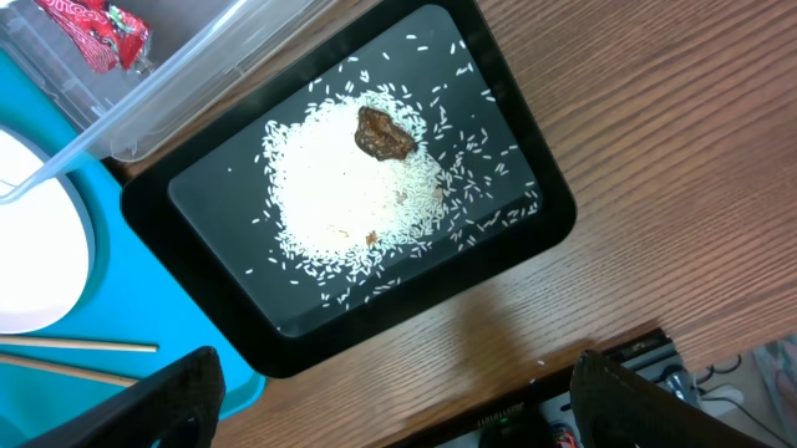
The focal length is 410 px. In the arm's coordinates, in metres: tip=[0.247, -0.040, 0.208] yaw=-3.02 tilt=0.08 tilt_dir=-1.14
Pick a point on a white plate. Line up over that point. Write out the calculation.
White plate: pixel (45, 224)
Going straight down, the gripper lands at: (403, 168)
Gap right in the picture ~ -0.288 m
Gap up in the picture ~ -0.049 m
Picture right, in the arm's axes = (cos(yaw), sin(yaw)) = (cos(-3.02), sin(-3.02)) = (-0.993, -0.121)
Picture up, in the arm's axes = (-sin(yaw), cos(yaw)) = (0.121, -0.993)
Move = gap right * picture right + gap up * picture up = -0.288 * (-0.993, -0.121) + (-0.049) * (0.121, -0.993) = (0.280, 0.084) m
New position = tip + move = (0.247, -0.040) + (0.280, 0.084) = (0.527, 0.044) m
Length of the move = sqrt(0.280**2 + 0.084**2) = 0.292 m
Already lined up (within 0.02 m)? 0.292 >= 0.02, so no
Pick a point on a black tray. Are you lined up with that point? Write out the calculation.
Black tray: pixel (287, 341)
Going straight down, the gripper lands at: (403, 168)
Gap right in the picture ~ -0.099 m
Gap up in the picture ~ -0.154 m
Picture right, in the arm's axes = (cos(yaw), sin(yaw)) = (cos(-3.02), sin(-3.02)) = (-0.993, -0.121)
Picture up, in the arm's axes = (-sin(yaw), cos(yaw)) = (0.121, -0.993)
Move = gap right * picture right + gap up * picture up = -0.099 * (-0.993, -0.121) + (-0.154) * (0.121, -0.993) = (0.080, 0.165) m
New position = tip + move = (0.247, -0.040) + (0.080, 0.165) = (0.327, 0.125) m
Length of the move = sqrt(0.080**2 + 0.165**2) = 0.183 m
Lined up (within 0.02 m)? 0.183 >= 0.02, so no
